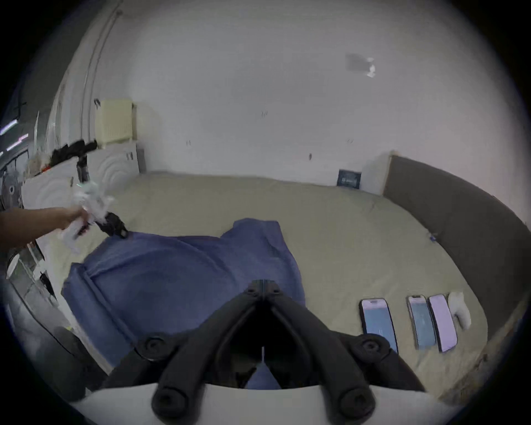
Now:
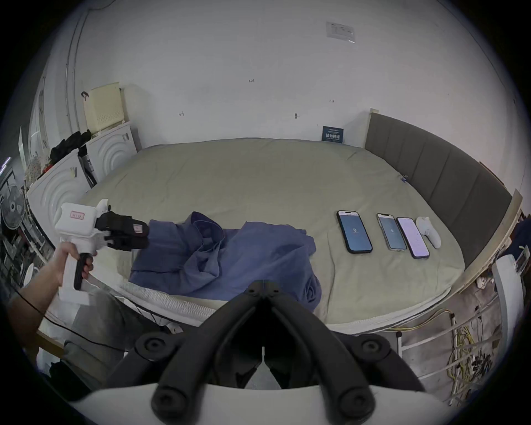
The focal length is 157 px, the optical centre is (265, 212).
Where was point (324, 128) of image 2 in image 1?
[341, 171]
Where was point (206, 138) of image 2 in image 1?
[210, 172]
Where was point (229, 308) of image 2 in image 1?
on the gripper
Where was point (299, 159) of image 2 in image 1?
[311, 212]
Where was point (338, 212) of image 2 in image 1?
[362, 303]
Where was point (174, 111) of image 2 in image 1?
[181, 137]
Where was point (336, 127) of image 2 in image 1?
[353, 171]
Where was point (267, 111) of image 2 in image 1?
[278, 149]
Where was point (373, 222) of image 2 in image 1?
[403, 313]
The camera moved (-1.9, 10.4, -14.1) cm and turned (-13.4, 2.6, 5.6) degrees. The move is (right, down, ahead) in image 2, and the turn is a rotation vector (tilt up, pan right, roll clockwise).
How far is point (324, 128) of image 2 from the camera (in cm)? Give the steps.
Same point in image 1: (341, 171)
Lens distortion: too large to triangulate
Depth by eye ≈ 107.9 cm
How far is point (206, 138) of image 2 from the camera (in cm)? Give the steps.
Same point in image 1: (210, 172)
Lens distortion: too large to triangulate
Depth by eye ≈ 121.0 cm
